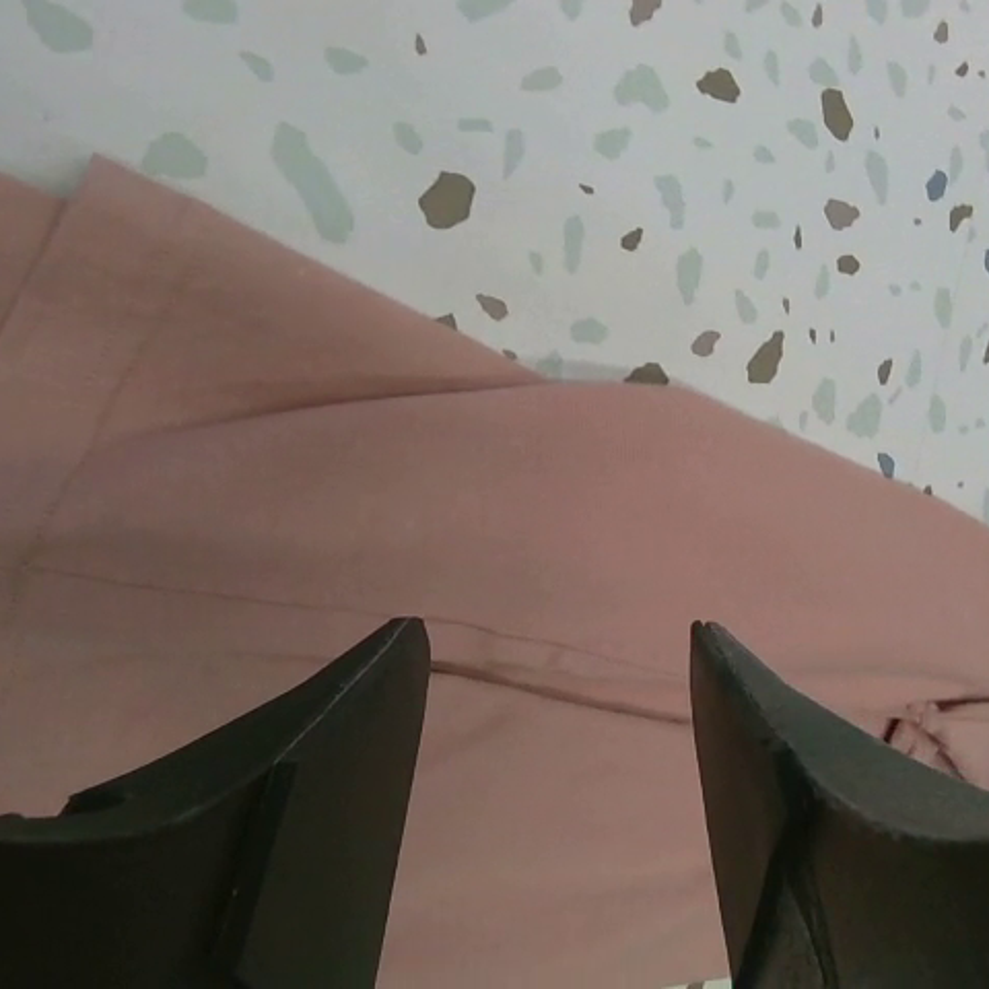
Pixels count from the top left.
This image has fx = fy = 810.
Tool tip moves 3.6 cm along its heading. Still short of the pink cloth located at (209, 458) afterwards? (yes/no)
Yes.
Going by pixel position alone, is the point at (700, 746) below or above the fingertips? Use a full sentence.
The point at (700, 746) appears below the fingertips in the image.
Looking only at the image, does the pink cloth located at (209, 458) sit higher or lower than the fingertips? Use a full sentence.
In the image, the pink cloth located at (209, 458) appears higher than the fingertips.
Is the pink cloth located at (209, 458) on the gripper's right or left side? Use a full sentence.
With respect to the fingers, the pink cloth located at (209, 458) is located on the left.
